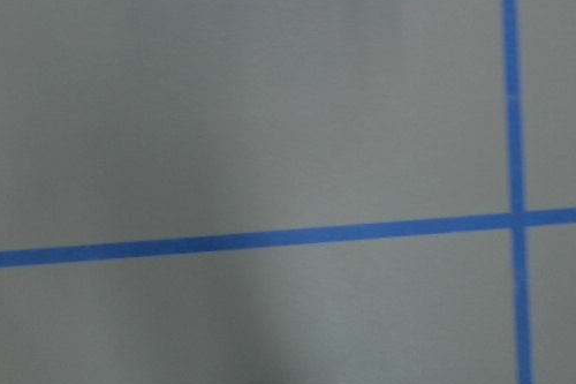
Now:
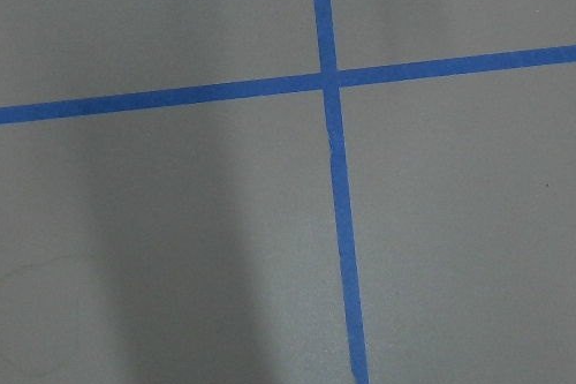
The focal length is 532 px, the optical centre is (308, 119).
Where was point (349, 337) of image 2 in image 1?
out of view
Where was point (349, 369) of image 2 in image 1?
out of view
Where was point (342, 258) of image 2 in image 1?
out of view
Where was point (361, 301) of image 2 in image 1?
out of view
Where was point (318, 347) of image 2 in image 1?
out of view
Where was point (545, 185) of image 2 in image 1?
out of view
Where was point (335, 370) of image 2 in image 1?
out of view
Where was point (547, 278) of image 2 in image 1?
out of view
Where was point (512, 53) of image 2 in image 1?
out of view
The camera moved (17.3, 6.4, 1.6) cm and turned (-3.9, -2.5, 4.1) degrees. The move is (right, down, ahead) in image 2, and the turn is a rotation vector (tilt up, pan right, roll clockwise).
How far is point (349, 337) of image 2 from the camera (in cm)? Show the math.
In image 1: out of view, so can't triangulate
Depth ≈ 33.4 cm
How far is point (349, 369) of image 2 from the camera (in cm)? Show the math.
In image 1: out of view, so can't triangulate
Depth ≈ 33.5 cm
